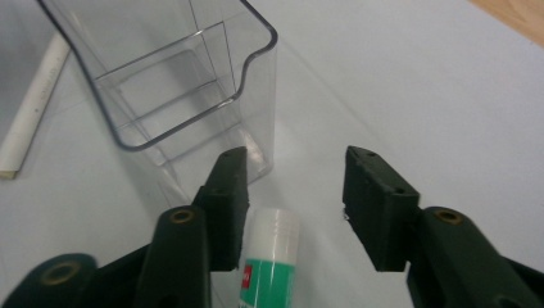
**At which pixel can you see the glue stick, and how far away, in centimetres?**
x=270, y=263, 13 cm

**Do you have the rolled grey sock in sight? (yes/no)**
No

